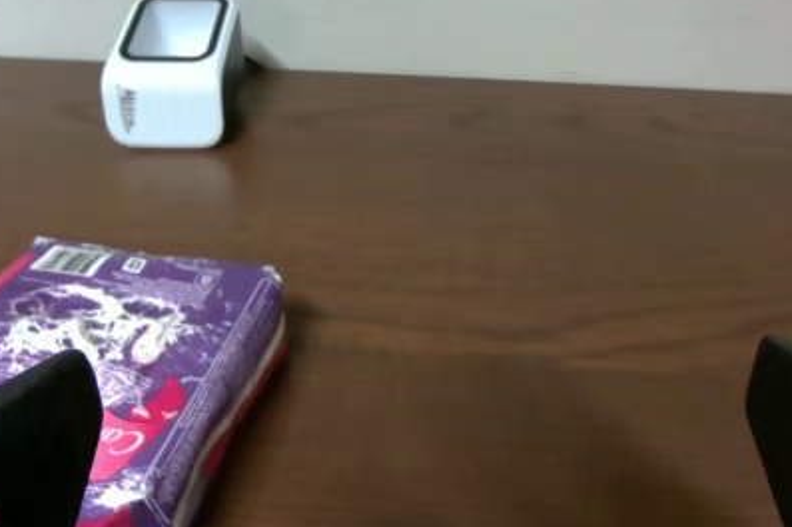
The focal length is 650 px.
[request] For alignment with the purple box @ (170, 320), would you move the gripper left or right?
[reply] left
[request] If the end effector travels 0.3 m straight along where it's pointed, does it stop short of the purple box @ (170, 320)? (Y/N)
[reply] N.
